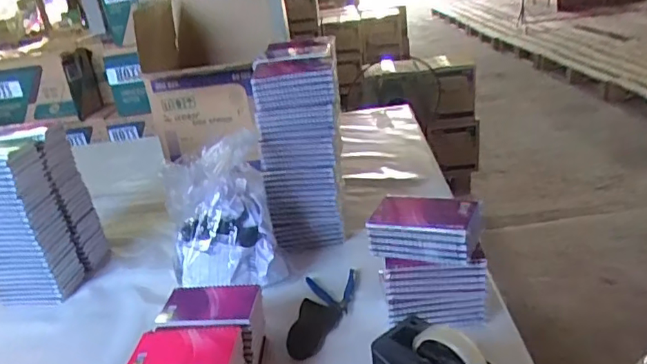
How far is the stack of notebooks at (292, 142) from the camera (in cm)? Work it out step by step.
Opposite edges: (291, 39), (309, 248)
Physical span ≈ 39.1 cm
Span in pixels = √((309 − 291)² + (248 − 39)²) = 210 px
Focal length ≈ 540 px
Depth = focal length × physical span ÷ span in pixels = 540 × 39.1 ÷ 210 = 100.5 cm
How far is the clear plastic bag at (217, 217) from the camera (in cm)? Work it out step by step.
Opposite edges: (228, 135), (265, 286)
Physical span ≈ 26.4 cm
Span in pixels = √((265 − 228)² + (286 − 135)²) = 155 px
Depth = focal length × physical span ÷ span in pixels = 540 × 26.4 ÷ 155 = 92.0 cm
